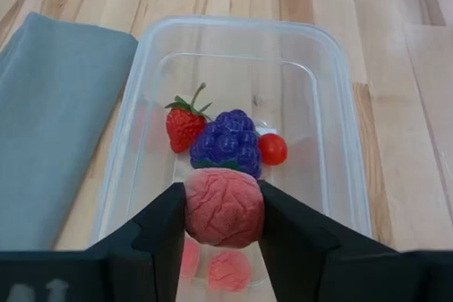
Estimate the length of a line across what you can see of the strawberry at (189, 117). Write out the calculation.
Real span: about 2.9 cm
Endpoints: (165, 125), (203, 114)
Span in the image = sqrt((203 - 165)^2 + (125 - 114)^2) = 40 px
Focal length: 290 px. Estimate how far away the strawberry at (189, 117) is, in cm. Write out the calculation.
Distance from the camera = focal length * real span / span in the image = 290 * 2.9 / 40 = 21.0 cm
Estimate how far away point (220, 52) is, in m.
0.196
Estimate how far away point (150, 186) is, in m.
0.223
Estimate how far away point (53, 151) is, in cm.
22.5
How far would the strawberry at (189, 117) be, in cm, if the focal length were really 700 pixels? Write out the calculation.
Distance from the camera = focal length * real span / span in the image = 700 * 2.9 / 40 = 50.8 cm
